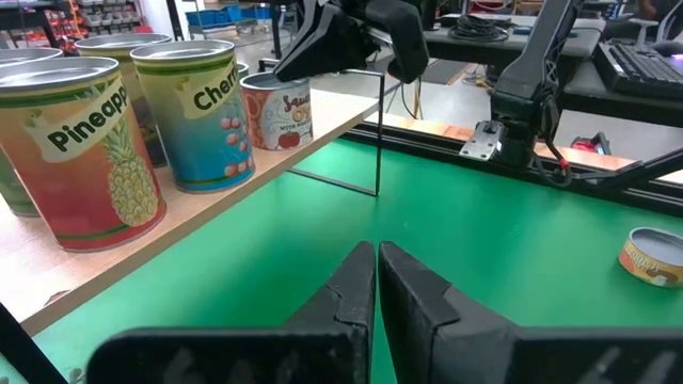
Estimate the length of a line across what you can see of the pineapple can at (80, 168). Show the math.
Actual size ≈ 11.7 cm
Edge pixels: (44, 60), (107, 248)
Size in the image = √((107 - 44)² + (248 - 60)²) = 198 px
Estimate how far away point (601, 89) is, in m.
0.793
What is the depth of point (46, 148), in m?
0.172
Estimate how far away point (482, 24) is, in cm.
89.5
